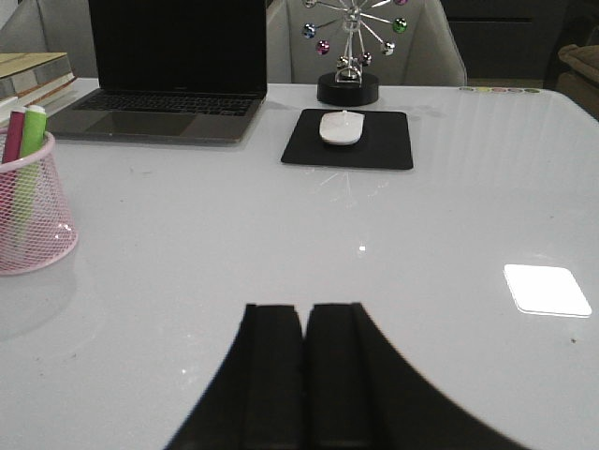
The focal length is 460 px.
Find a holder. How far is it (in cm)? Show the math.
Pixel: (38, 233)
Edges: (38, 150), (38, 268)
Span in the image = 268 - 150 = 118 px
Actual span ≈ 10.4 cm
Distance from the camera = focal length × actual span / span in the image = 460 × 10.4 / 118 = 40.5 cm
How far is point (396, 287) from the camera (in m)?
0.376
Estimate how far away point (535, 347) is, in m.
0.322
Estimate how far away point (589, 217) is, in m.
0.466
